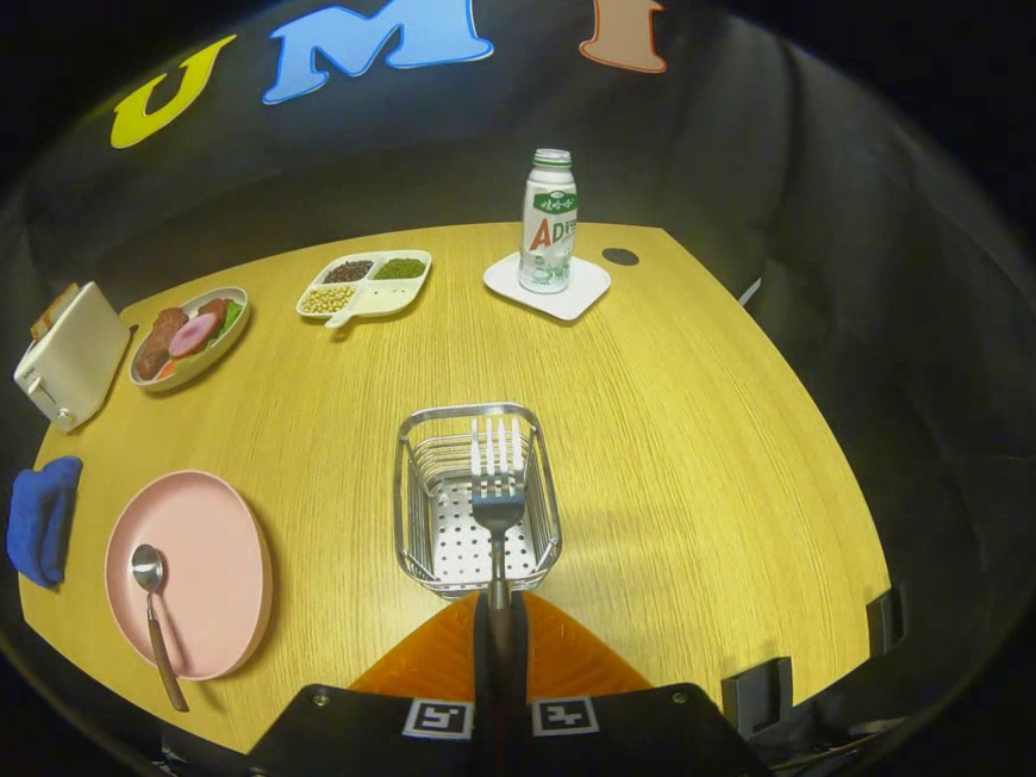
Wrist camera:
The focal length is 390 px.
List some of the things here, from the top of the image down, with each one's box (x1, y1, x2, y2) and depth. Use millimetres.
- white bottle: [518, 149, 578, 293], 312 mm
- white divided plate: [295, 249, 432, 319], 421 mm
- white divided plate: [483, 251, 611, 321], 438 mm
- pink donut: [168, 313, 218, 358], 375 mm
- metal wire basket: [393, 403, 561, 599], 248 mm
- pink plate: [105, 470, 273, 680], 218 mm

